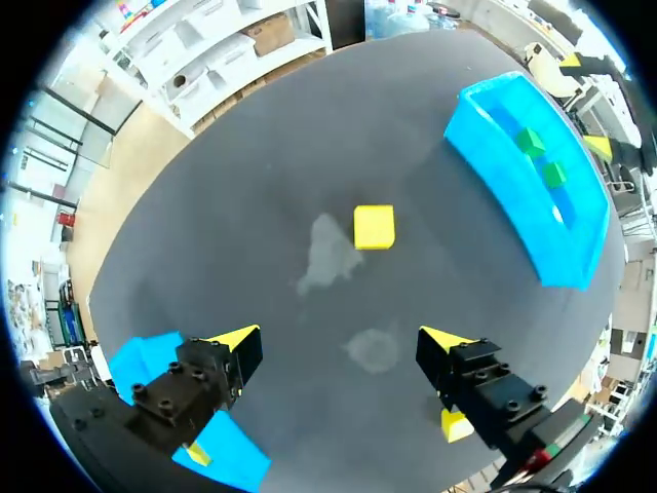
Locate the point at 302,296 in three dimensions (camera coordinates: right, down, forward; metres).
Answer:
(-0.034, 0.042, 0.199)

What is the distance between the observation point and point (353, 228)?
202mm

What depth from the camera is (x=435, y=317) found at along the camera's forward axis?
0.610 ft

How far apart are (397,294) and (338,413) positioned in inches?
5.60

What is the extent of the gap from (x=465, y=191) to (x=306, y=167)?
0.172 meters

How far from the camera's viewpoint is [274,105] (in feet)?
0.747

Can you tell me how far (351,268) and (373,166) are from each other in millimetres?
105

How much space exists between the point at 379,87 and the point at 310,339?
12.21 inches

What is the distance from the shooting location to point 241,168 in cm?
22.0

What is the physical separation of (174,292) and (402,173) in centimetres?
30.3

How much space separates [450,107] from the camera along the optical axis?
0.211 metres

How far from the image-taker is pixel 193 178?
0.226m

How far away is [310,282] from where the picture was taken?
7.86 inches

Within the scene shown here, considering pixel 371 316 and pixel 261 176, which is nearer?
pixel 371 316

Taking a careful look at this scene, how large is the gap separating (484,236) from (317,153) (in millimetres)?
198

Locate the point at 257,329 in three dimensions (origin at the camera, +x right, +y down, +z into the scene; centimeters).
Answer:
(-4.4, 4.2, 10.6)

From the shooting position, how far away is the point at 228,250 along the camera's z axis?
0.211m

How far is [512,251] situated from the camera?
18.5 cm

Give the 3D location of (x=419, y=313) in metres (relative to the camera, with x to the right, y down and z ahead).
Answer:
(0.076, 0.059, 0.188)

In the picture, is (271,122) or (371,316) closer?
(371,316)

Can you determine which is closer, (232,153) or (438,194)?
(438,194)
